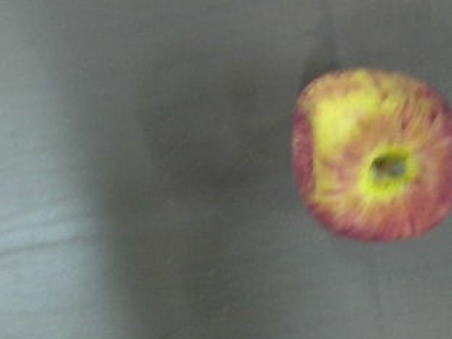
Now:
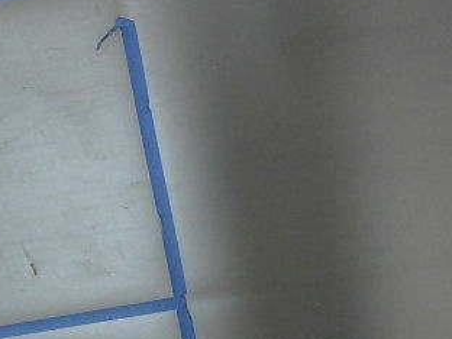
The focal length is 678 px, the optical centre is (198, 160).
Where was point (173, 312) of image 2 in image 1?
out of view
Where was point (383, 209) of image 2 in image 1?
out of view
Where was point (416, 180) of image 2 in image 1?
out of view
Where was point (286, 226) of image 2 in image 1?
out of view
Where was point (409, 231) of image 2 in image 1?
out of view
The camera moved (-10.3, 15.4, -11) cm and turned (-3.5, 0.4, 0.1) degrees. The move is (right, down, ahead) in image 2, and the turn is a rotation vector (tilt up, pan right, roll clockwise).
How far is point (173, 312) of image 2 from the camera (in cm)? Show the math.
Match in image 1: out of view, so can't triangulate
Depth ~ 50.6 cm
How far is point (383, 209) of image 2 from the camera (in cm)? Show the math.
Match in image 1: out of view, so can't triangulate
Depth ~ 48.2 cm
